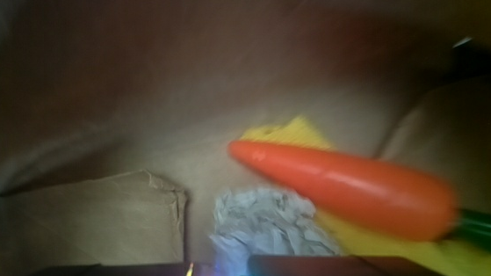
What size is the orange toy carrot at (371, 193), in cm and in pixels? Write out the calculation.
Actual span ≈ 9.7 cm
Opposite edges: (231, 154), (456, 217)
Span in the image = sqrt((456 - 231)^2 + (217 - 154)^2) = 234 px
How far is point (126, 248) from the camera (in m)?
0.145
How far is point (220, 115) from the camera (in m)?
0.141
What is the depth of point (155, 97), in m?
0.128
